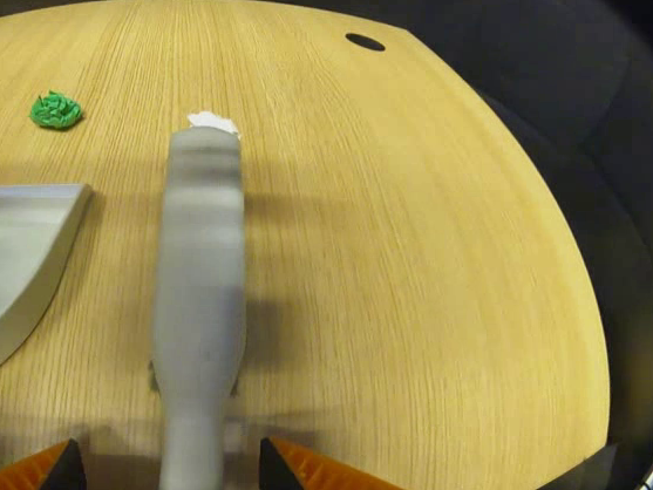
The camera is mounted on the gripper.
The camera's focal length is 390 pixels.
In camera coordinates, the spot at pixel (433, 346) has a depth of 8.1 inches.
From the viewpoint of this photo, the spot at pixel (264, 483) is 4.8 inches away.
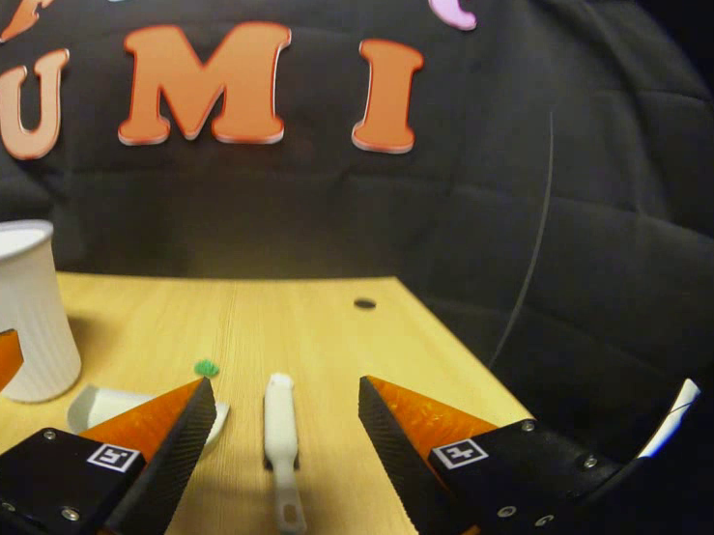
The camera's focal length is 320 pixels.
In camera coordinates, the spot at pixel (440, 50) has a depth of 18.3 inches.
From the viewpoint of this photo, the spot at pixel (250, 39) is 13.8 inches away.
